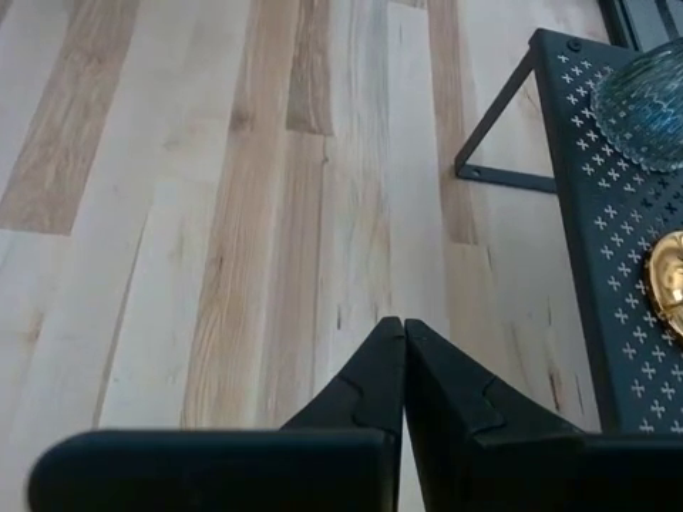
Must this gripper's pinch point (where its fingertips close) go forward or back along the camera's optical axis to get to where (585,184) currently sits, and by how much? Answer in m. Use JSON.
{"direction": "forward", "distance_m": 0.124}

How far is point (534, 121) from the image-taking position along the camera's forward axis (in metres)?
0.438

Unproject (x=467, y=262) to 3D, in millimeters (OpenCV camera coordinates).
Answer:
(98, 5, 359)

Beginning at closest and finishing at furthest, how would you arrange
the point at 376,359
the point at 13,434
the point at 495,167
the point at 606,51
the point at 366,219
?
the point at 376,359
the point at 13,434
the point at 606,51
the point at 366,219
the point at 495,167

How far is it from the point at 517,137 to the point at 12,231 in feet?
1.318

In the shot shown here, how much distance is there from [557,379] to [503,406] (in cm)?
31.0

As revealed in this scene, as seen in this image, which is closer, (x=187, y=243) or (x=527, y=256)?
(x=187, y=243)

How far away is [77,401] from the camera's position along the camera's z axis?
0.877 ft

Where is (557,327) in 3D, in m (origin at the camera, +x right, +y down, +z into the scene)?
(0.166, 0.055, 0.352)

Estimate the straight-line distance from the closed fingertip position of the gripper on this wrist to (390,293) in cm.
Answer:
22.7

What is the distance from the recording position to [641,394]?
189 mm

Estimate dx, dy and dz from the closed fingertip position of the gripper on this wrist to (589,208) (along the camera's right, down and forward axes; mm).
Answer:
(109, -43, 118)

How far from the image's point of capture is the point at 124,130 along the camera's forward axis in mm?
345

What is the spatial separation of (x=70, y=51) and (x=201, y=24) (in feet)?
0.342

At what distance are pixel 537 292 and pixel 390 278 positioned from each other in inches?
4.75

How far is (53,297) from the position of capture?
11.33 inches

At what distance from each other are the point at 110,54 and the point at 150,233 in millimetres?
160

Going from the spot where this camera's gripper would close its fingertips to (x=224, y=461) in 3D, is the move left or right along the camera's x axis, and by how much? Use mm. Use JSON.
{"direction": "left", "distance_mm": 24}

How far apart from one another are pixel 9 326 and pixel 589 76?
14.58 inches

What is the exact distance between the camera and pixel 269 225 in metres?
0.338

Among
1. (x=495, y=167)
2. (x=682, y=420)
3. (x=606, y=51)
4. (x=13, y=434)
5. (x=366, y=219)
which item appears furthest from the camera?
(x=495, y=167)

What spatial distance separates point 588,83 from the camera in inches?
10.49

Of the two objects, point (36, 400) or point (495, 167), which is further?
point (495, 167)

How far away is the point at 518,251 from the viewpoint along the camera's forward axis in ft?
1.226

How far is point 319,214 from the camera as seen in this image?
350 millimetres

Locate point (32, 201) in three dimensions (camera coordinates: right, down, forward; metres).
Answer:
(-0.201, -0.036, 0.309)

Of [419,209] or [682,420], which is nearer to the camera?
[682,420]
